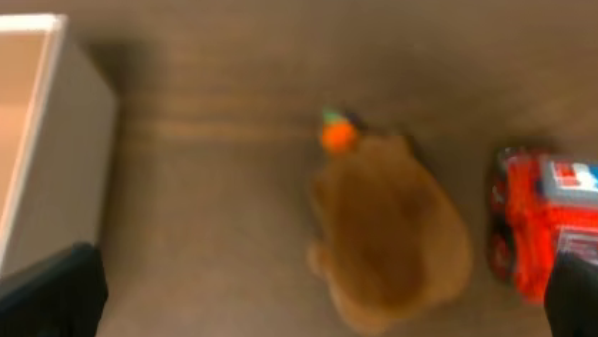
Input: Ignoring the half of the frame that the red toy fire engine located at column 553, row 199 is in, which half remains to look at, right or left?
Output: left
Input: Spin the picture half a turn in its own plane. Which side of the brown plush located at column 390, row 256 is the red toy fire engine located at column 553, row 199 on then, left or right?
Output: left
Input: Counting pixel rows from the top of the image, which of the brown plush located at column 390, row 256 or the red toy fire engine located at column 553, row 199 has the higher row index?
Output: the brown plush
Input: From the camera's perspective, should a hand pushing the brown plush located at column 390, row 256 sideways toward the gripper start on its right or left side?
Output: right
